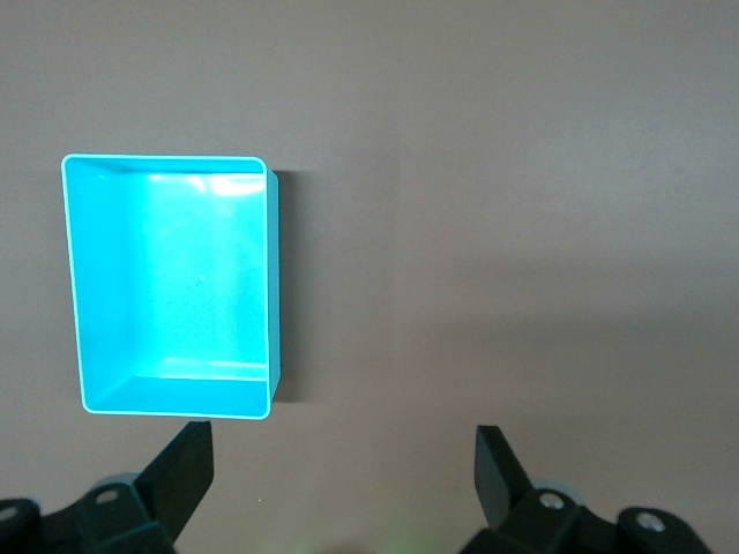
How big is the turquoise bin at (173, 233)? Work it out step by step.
Actual span ≈ 32.2 cm
Opposite edges: (169, 156), (172, 414)
Span in the image = √((172 − 169)² + (414 − 156)²) = 258 px
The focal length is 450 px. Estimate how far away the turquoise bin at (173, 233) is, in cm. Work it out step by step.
Depth = focal length × actual span ÷ span in the image = 450 × 32.2 ÷ 258 = 56.2 cm
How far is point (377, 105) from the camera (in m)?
0.592
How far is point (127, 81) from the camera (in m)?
0.593
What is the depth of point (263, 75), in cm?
58.9
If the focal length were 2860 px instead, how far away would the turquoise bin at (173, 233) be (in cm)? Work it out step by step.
Depth = focal length × actual span ÷ span in the image = 2860 × 32.2 ÷ 258 = 356.9 cm
